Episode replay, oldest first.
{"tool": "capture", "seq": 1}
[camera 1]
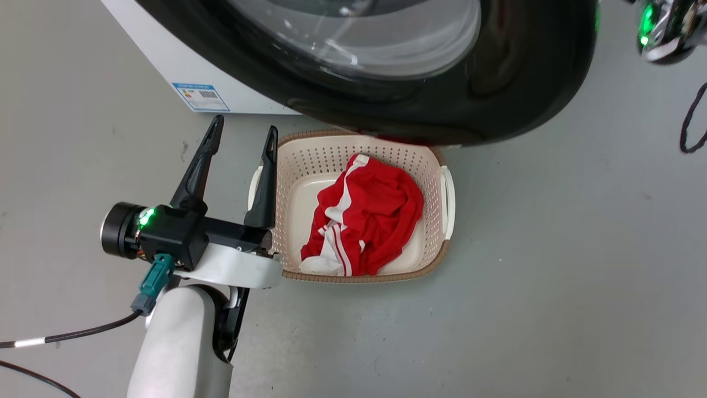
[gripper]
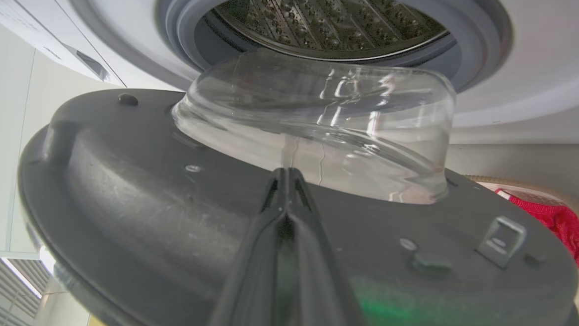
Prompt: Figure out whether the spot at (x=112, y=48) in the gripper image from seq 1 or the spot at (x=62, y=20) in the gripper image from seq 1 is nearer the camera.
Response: the spot at (x=62, y=20) in the gripper image from seq 1

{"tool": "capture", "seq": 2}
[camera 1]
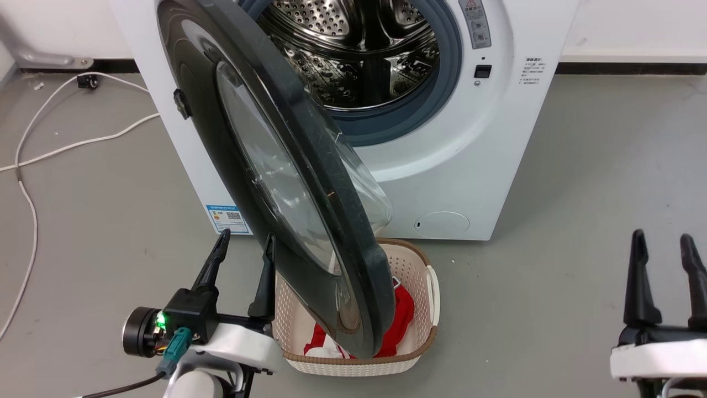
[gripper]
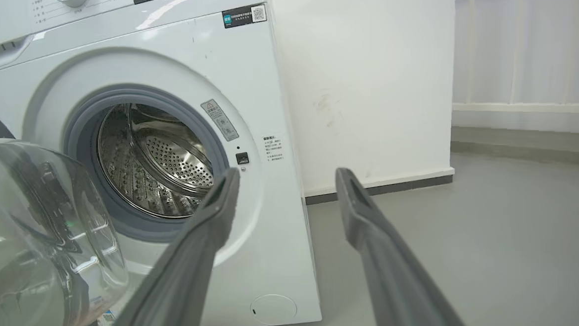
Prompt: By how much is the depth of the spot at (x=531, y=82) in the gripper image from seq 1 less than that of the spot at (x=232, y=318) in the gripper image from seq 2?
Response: 37.2 cm

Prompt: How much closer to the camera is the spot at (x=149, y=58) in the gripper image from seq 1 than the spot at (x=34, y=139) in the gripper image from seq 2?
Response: 12.5 cm

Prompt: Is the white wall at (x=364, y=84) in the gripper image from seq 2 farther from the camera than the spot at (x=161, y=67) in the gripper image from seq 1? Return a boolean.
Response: true

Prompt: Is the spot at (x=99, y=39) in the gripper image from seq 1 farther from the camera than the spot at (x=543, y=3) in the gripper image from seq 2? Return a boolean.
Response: false

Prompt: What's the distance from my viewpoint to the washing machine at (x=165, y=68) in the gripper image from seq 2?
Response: 40.7 cm

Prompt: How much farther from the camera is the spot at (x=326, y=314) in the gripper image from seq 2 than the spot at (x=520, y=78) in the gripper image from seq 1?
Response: 41.9 cm

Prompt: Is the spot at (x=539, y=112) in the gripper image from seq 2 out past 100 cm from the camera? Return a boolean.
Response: true

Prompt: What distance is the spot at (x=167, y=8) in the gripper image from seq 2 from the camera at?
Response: 36.7 cm

